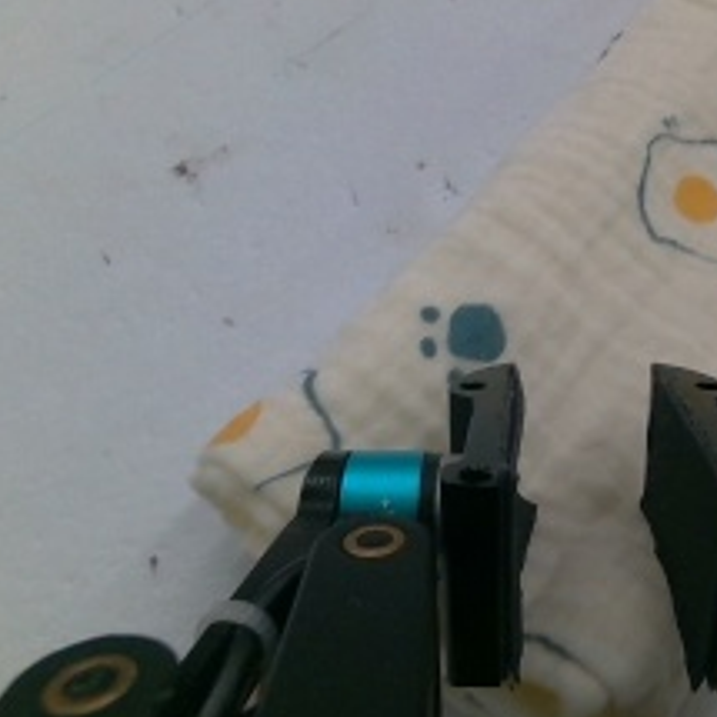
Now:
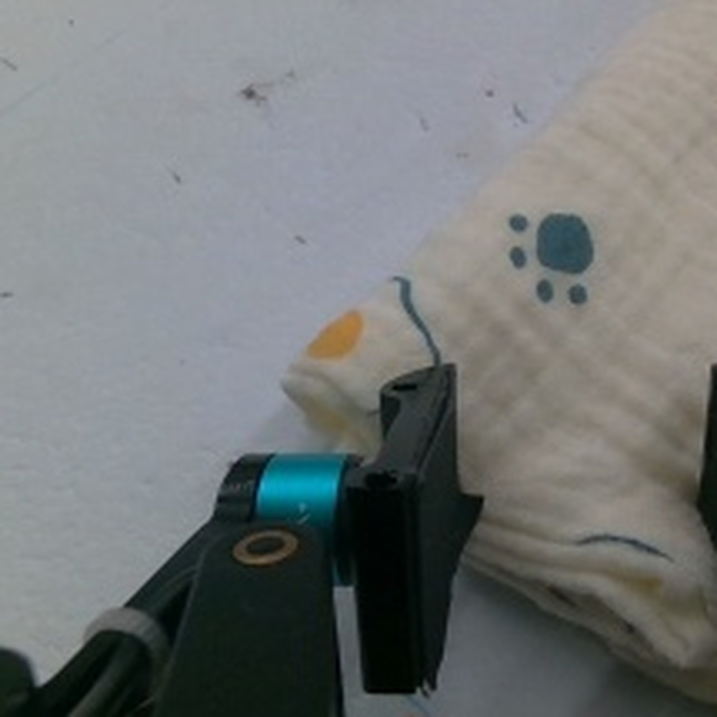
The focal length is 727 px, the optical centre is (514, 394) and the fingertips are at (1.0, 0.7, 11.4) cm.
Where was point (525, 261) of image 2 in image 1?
[435, 351]
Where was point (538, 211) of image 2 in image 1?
[450, 302]
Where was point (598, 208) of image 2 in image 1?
[511, 297]
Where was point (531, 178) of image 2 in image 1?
[445, 268]
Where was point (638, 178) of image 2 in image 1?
[551, 266]
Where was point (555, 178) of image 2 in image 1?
[468, 267]
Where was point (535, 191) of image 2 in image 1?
[448, 281]
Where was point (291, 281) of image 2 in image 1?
[218, 365]
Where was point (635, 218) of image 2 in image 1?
[548, 306]
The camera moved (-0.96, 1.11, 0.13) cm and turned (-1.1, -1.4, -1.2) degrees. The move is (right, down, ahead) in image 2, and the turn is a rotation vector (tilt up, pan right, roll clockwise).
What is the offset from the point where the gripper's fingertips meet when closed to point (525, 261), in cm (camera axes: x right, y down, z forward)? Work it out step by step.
Same point in image 1: (435, 351)
Lens distortion: small
With the camera's turn undone = (435, 351) rotated by (1.1, 1.4, 1.2) degrees = (454, 336)
Parallax in y = 336 - 261 = 75 px
Pixels from centre = 336 - 394 = -58 px
Depth = (focal length * move down - pixels from centre * move ahead) / parallax = (727 * 1.11 - (-58) * 0.13) / 75 = (806.97 - (-7.54)) / 75 = 814.51 / 75 = 10.9 cm
Right of the camera = (x - centre x) * depth / focal length = (525 - 514) * 10.9 / 727 = 0.2 cm
Down from the camera = (y - centre y) * depth / focal length = (261 - 394) * 10.9 / 727 = -2.0 cm
From the fingertips = (right, down, depth) - fingertips = (0.2, -2.0, 10.9) - (1.0, 0.7, 11.4) = (-0.8, -2.7, -0.5) cm
Would the fingertips close on that exact spot? no
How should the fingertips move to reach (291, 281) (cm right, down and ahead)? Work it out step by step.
Same point in image 1: (218, 365)
Lens distortion: small
With the camera's turn undone = (218, 365) rotated by (1.1, 1.4, 1.2) degrees = (239, 345)
Parallax in y = 345 - 281 = 64 px
Pixels from centre = 345 - 394 = -49 px
Depth = (focal length * move down - pixels from centre * move ahead) / parallax = (727 * 1.11 - (-49) * 0.13) / 64 = (806.97 - (-6.37)) / 64 = 813.34 / 64 = 12.7 cm
Right of the camera = (x - centre x) * depth / focal length = (291 - 514) * 12.7 / 727 = -3.9 cm
Down from the camera = (y - centre y) * depth / focal length = (281 - 394) * 12.7 / 727 = -2.0 cm
From the fingertips = (right, down, depth) - fingertips = (-3.9, -2.0, 12.7) - (1.0, 0.7, 11.4) = (-4.9, -2.7, 1.3) cm
Would the fingertips close on that exact spot? no
